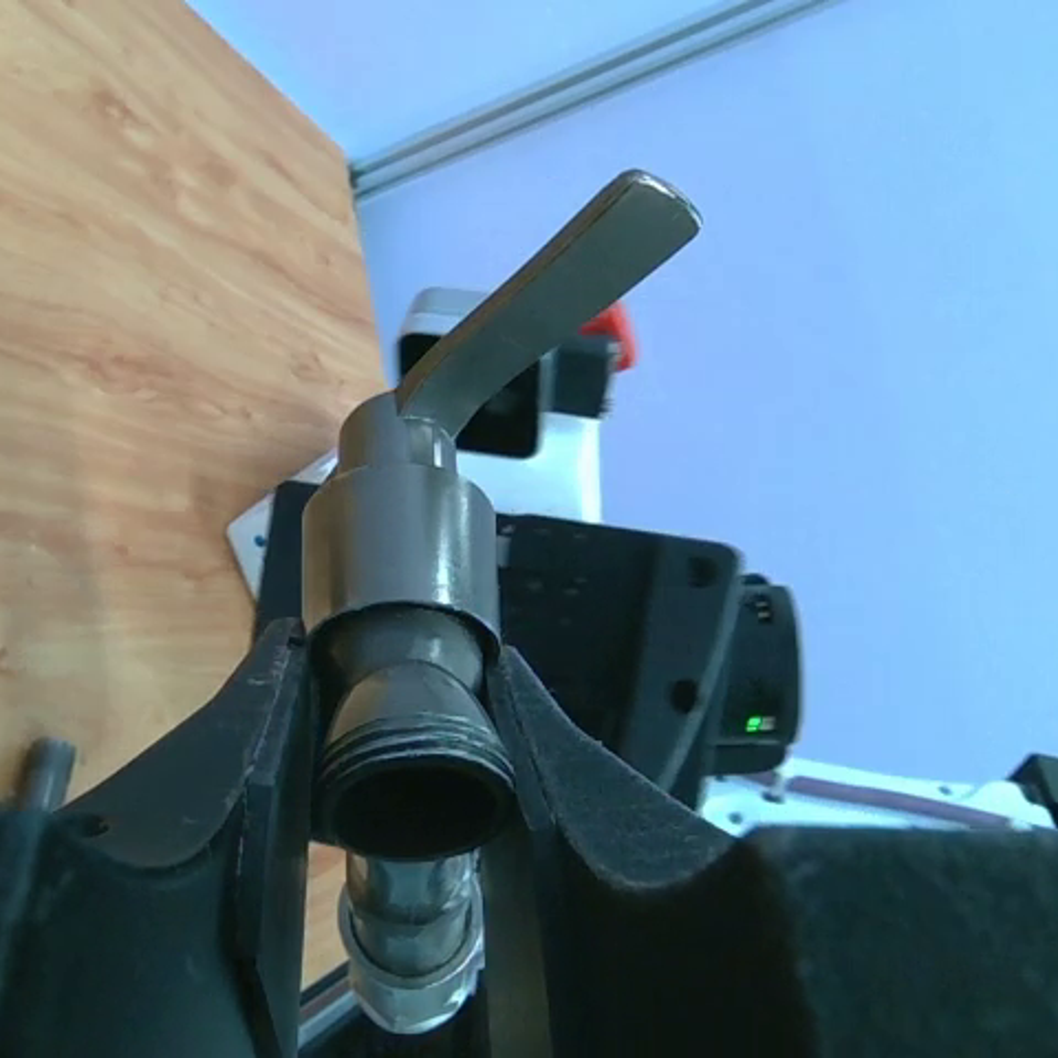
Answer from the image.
[request] Estimate the physical length of the thin lever handle from the picture. Use inches. A rough figure will do. Format: JSON
[reply] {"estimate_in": 2}
